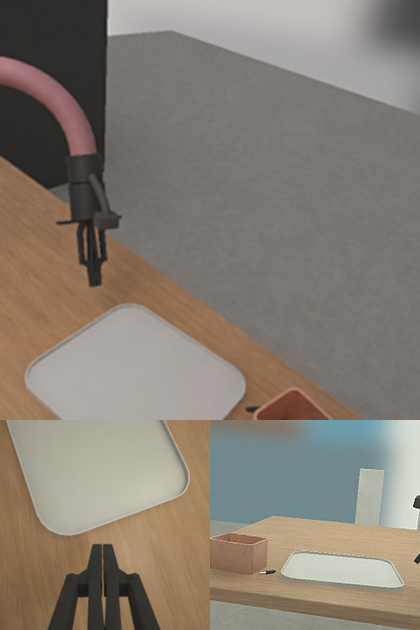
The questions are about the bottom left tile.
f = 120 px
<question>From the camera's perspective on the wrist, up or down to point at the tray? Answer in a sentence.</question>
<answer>To point right at the tray, the image-frame shift for the gripper is up.</answer>
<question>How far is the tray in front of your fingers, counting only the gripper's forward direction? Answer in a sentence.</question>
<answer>The remaining forward travel before the fingers are even with the tray is 11.0 centimeters.</answer>
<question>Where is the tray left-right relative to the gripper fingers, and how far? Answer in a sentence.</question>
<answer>The left-right offset of the tray with respect to the end effector is 0.8 centimeters to the left.</answer>
